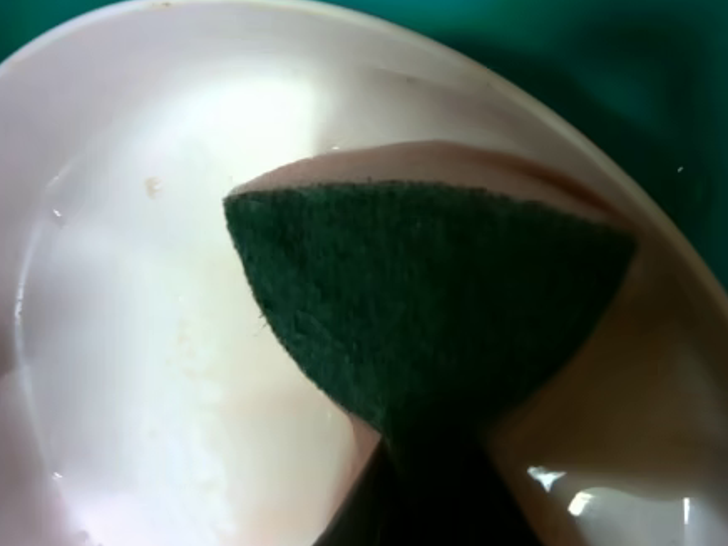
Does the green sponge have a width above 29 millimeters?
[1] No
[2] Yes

[2]

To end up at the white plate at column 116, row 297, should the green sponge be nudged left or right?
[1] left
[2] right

[1]

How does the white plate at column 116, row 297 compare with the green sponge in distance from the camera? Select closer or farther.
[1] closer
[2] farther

[2]

